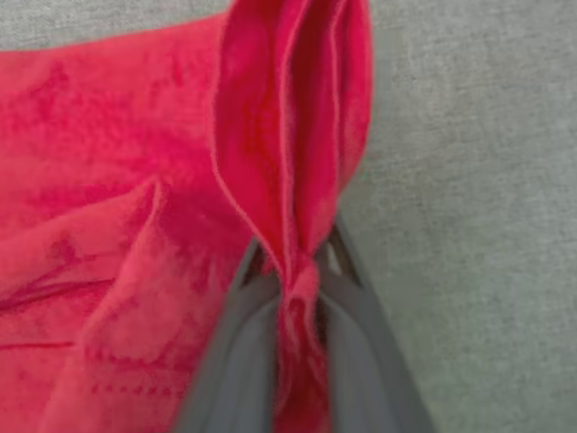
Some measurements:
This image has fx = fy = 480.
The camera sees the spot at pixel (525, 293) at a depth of 5.1 in.
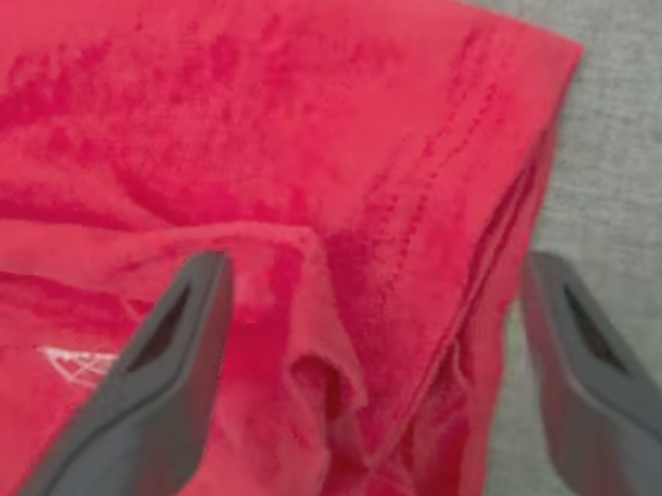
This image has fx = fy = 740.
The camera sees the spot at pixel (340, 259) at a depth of 5.5 in.
